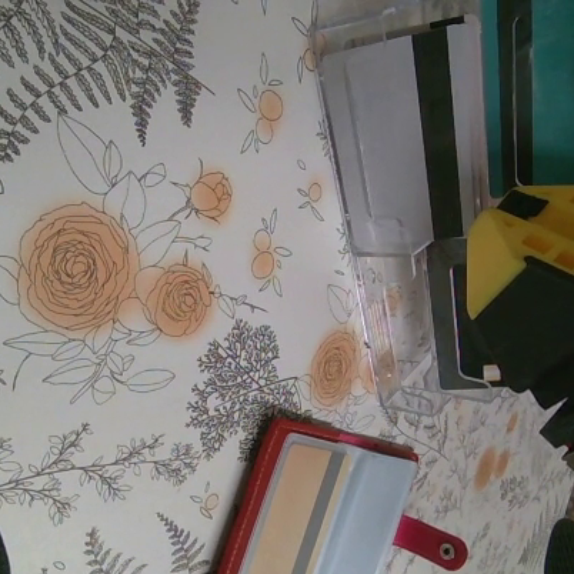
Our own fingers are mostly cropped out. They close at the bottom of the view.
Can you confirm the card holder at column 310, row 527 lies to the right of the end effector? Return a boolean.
True
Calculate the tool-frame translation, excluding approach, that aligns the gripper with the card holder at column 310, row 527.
0.8 inches to the right; 5.3 inches down
